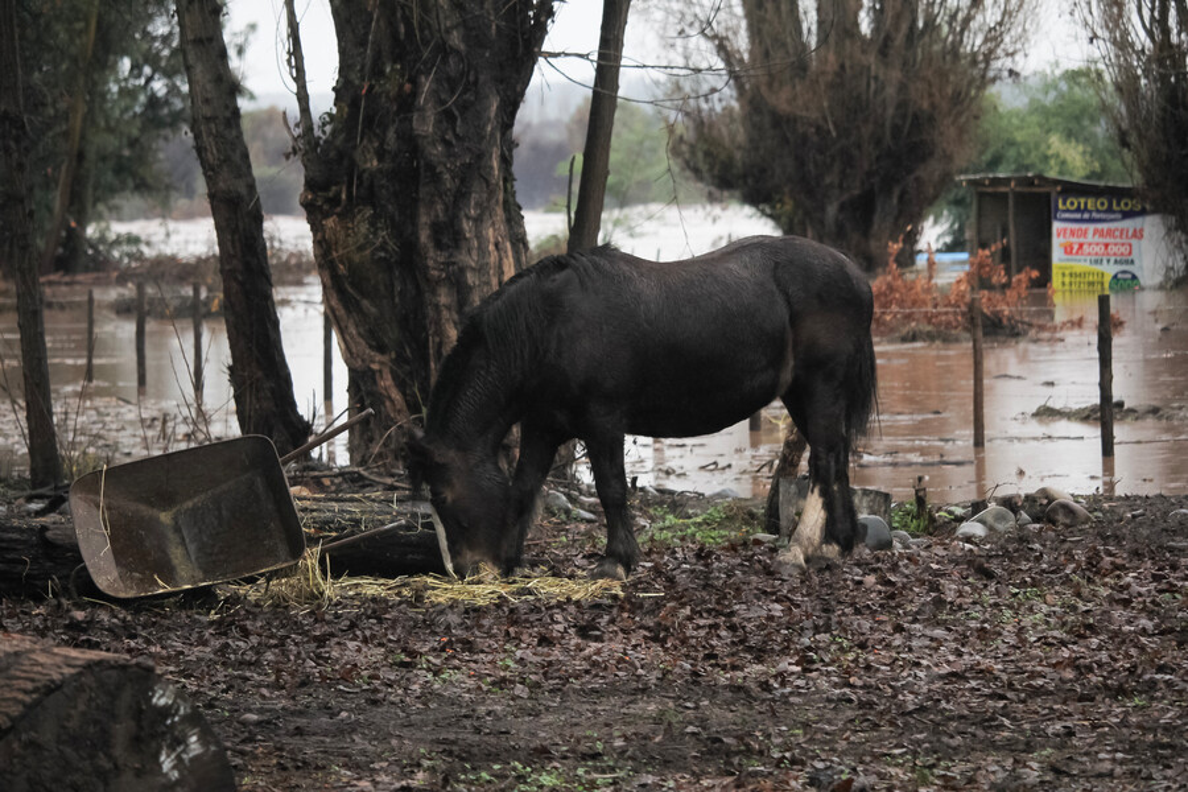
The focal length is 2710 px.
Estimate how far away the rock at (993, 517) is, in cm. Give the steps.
Opposite edges: (970, 520), (1015, 520)
Actual size ≈ 30.9 cm
Size in the image = 1015 − 970 = 45 px
Distance from the camera = focal length × actual size ÷ size in the image = 2710 × 30.9 ÷ 45 = 1860.9 cm
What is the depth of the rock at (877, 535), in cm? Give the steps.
Opposite edges: (874, 514), (874, 551)
Actual size ≈ 23.1 cm
Size in the image = 551 − 514 = 37 px
Distance from the camera = focal length × actual size ÷ size in the image = 2710 × 23.1 ÷ 37 = 1691.9 cm
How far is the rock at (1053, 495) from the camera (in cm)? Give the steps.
Opposite edges: (1038, 489), (1071, 501)
Actual size ≈ 25.5 cm
Size in the image = √((1071 − 1038)² + (501 − 489)²) = 35 px
Distance from the camera = focal length × actual size ÷ size in the image = 2710 × 25.5 ÷ 35 = 1974.4 cm
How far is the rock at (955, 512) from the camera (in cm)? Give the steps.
Opposite edges: (936, 510), (969, 516)
Actual size ≈ 24.3 cm
Size in the image = √((969 − 936)² + (516 − 510)²) = 34 px
Distance from the camera = focal length × actual size ÷ size in the image = 2710 × 24.3 ÷ 34 = 1936.9 cm
